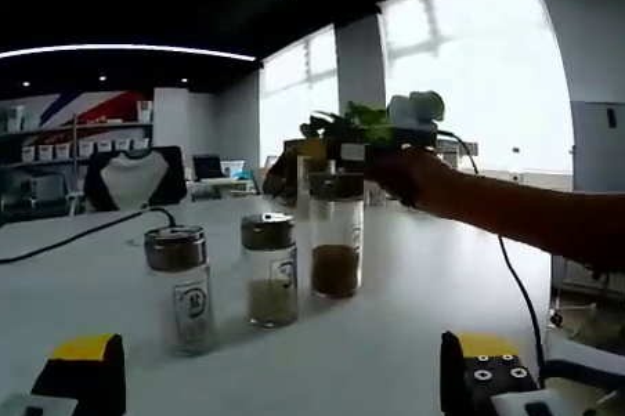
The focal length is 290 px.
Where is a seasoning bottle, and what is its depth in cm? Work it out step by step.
Position in the image: (267, 232)
Edges: (245, 272), (294, 268)
Span in pixels = √((294 - 245)² + (272 - 268)²) = 49 px
Physical span ≈ 3.9 cm
Distance from the camera = focal length · physical span / span in pixels = 290 · 3.9 / 49 = 23.1 cm
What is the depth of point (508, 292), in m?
0.24
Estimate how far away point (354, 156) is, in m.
0.34
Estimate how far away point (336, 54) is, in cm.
290.6
